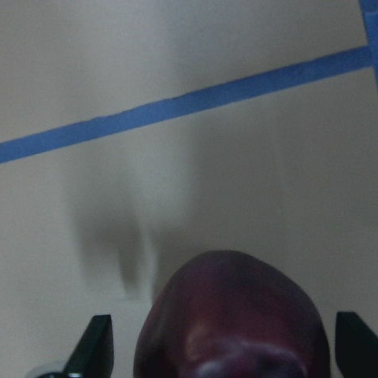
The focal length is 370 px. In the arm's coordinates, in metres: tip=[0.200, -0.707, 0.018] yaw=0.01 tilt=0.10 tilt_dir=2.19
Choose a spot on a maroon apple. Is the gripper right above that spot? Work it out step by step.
Maroon apple: pixel (230, 306)
Where the gripper would land: (221, 321)
Gap right in the image ≈ 0.004 m
Gap up in the image ≈ 0.013 m
Image right, in the arm's axes = (cos(yaw), sin(yaw)) = (cos(0.01), sin(0.01)) = (1.000, 0.010)
Image up, in the arm's axes = (-sin(yaw), cos(yaw)) = (-0.010, 1.000)
Move = gap right × image right + gap up × image up = 0.004 × (1.000, 0.010) + 0.013 × (-0.010, 1.000) = (0.004, 0.013) m
New position = tip + move = (0.200, -0.707) + (0.004, 0.013) = (0.204, -0.694) m
Length of the move = √(0.004² + 0.013²) = 0.014 m
Lined up (within 0.02 m)? 0.014 < 0.02, so yes
